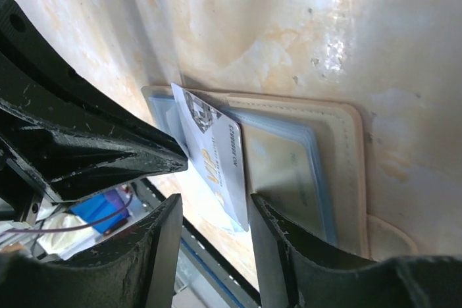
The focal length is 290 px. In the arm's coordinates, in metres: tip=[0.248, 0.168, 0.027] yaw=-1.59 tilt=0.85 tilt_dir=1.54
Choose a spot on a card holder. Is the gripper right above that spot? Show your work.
Card holder: at (340, 171)
Spot straight below the gripper: (236, 185)
Gap right in the image ≈ 0.045 m
Gap up in the image ≈ 0.053 m
Image right, in the arm's axes = (cos(yaw), sin(yaw)) = (cos(-1.59), sin(-1.59)) = (-0.019, -1.000)
Image up, in the arm's axes = (-sin(yaw), cos(yaw)) = (1.000, -0.019)
Move = gap right * image right + gap up * image up = 0.045 * (-0.019, -1.000) + 0.053 * (1.000, -0.019) = (0.052, -0.046) m
Target = tip + move = (0.248, 0.168) + (0.052, -0.046) = (0.300, 0.122) m
Distance to move = sqrt(0.052^2 + (-0.046)^2) = 0.069 m
Lined up (within 0.02 m)? 0.069 >= 0.02, so no
